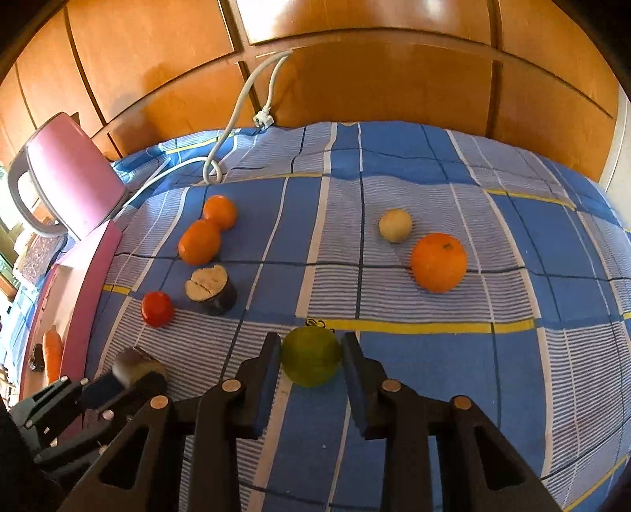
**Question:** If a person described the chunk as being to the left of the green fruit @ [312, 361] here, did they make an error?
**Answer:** no

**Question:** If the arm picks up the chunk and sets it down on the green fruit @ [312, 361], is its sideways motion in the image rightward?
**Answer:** yes

